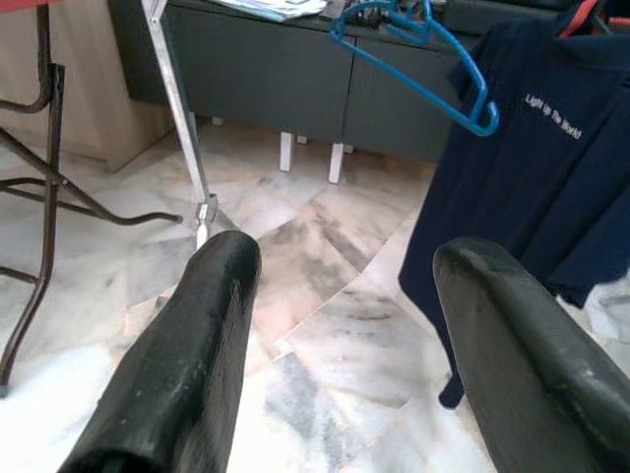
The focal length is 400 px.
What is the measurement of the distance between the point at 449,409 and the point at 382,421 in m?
0.158

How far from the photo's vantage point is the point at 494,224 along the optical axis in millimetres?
691

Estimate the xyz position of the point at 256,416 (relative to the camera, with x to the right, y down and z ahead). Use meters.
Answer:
(-0.133, 0.380, 0.843)

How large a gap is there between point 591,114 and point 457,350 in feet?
1.811

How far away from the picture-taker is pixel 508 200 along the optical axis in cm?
65.0

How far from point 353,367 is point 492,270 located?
0.918 meters

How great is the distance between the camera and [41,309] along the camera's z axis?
3.203 feet

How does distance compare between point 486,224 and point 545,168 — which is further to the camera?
point 486,224

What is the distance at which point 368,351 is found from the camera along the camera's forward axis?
3.222ft

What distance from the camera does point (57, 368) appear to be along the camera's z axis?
2.868 feet

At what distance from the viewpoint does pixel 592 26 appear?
0.498 meters

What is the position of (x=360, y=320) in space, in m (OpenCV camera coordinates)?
(0.108, 0.220, 1.047)

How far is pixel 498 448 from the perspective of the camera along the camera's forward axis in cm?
7.5

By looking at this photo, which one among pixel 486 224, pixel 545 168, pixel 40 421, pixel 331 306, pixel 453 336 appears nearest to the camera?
pixel 453 336

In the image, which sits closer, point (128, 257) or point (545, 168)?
point (545, 168)

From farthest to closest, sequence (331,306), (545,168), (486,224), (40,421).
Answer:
(331,306) → (40,421) → (486,224) → (545,168)

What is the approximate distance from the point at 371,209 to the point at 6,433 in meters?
1.113

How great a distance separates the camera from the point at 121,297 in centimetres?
102.6

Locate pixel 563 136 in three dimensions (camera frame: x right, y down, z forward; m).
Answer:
(0.335, -0.137, 0.546)

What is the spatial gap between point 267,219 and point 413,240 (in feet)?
1.803

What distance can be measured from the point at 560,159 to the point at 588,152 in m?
0.041

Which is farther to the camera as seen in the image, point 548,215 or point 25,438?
point 25,438

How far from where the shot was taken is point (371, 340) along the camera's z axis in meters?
1.004
